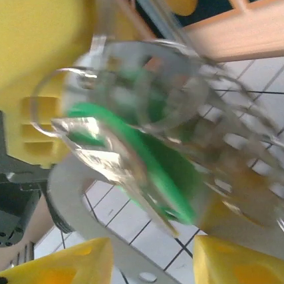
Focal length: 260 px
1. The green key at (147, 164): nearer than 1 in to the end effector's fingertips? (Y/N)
N
